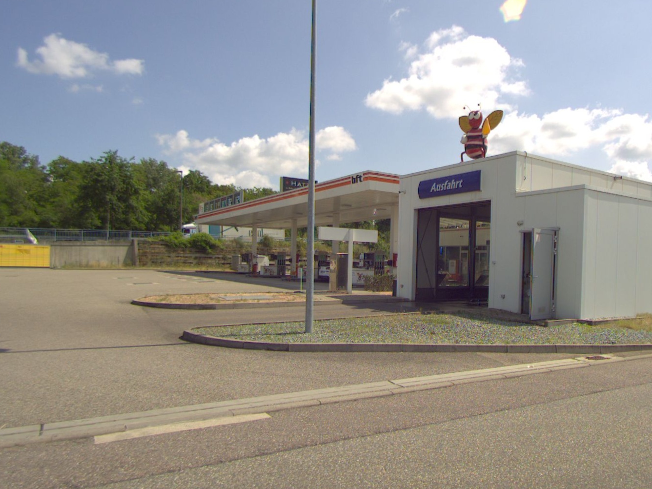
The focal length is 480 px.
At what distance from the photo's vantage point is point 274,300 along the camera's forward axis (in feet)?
48.1

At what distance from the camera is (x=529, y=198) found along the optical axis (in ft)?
42.1

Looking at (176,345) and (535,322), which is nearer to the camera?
(176,345)

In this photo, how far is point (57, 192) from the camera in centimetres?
7472

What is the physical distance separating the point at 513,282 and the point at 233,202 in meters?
27.8

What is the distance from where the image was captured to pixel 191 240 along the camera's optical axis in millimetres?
54425

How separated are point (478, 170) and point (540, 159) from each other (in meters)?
1.86

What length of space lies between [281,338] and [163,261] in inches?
1821

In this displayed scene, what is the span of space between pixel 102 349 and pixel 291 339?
2.99 m

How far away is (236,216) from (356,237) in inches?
1088

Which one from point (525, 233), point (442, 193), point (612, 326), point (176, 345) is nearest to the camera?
point (176, 345)

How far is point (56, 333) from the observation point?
9184 mm

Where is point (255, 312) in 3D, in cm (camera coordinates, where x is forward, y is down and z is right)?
(1242, 167, -179)

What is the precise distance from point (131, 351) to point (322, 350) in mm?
2978

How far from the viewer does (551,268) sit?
12.1m

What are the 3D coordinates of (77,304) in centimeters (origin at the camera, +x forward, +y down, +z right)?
(1308, 152, -648)

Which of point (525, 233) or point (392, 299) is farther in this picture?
point (392, 299)

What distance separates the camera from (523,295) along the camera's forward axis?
43.0 feet

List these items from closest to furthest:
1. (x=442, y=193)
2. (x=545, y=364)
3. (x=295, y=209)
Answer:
1. (x=545, y=364)
2. (x=442, y=193)
3. (x=295, y=209)

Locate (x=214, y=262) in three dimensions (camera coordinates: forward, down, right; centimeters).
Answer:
(5469, 193, -1233)

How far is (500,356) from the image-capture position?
797 centimetres

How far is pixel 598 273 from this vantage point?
11962 mm

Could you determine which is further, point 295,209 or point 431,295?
point 295,209
